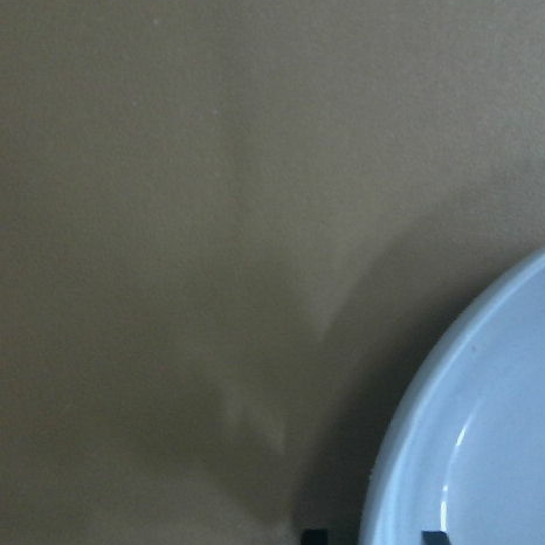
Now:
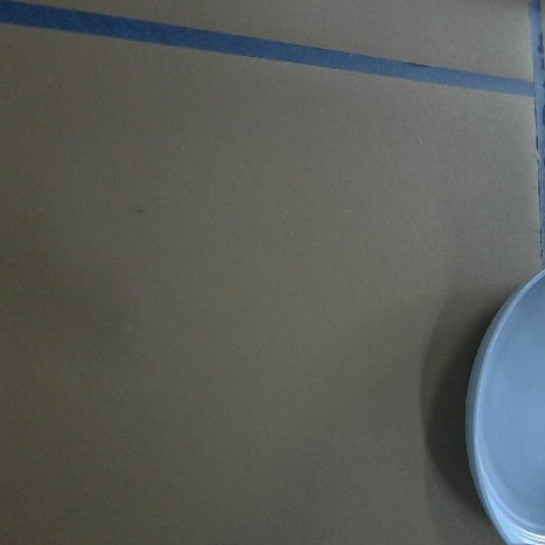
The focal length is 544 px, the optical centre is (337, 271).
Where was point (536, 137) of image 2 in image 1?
out of view
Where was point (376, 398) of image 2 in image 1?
[178, 443]
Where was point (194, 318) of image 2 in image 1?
out of view
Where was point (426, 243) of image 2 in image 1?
[343, 130]
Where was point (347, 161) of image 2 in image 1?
out of view
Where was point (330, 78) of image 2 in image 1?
out of view
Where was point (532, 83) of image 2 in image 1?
out of view
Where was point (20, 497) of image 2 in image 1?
out of view
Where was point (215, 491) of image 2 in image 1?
out of view
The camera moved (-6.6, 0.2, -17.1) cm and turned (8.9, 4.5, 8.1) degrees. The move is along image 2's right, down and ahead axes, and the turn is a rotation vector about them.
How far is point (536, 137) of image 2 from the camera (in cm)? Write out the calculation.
In image 1: out of view, so can't triangulate
Depth by eye ≈ 36.1 cm
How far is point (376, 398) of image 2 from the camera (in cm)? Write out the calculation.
In image 1: (178, 443)
Lens distortion: small
Without the rotation = (178, 443) rotated by (-8.9, -4.5, -8.1) degrees = (153, 574)
Shift in x = 153 - 376 = -223 px
Pixels from centre = 153 - 337 = -184 px
Depth = (focal length · move right - pixels from centre · move ahead) / shift = (544 · (-6.6) - (-184) · (-17.1)) / (-223) = (-3590.4 - 3146.4) / (-223) = -6736.8 / (-223) = 30.2 cm
